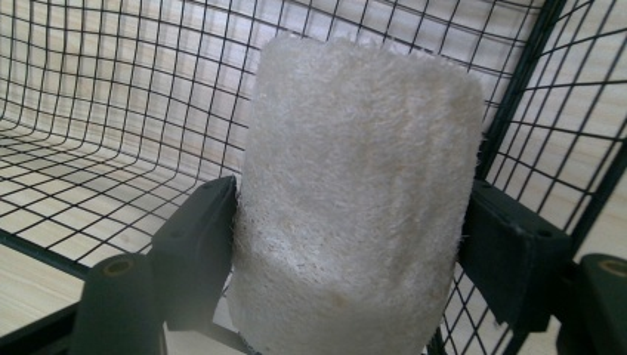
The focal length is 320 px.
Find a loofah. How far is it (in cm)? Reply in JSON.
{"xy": [364, 135], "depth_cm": 6.4}
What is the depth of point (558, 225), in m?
0.145
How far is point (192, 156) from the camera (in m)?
0.182
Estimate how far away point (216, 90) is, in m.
0.169
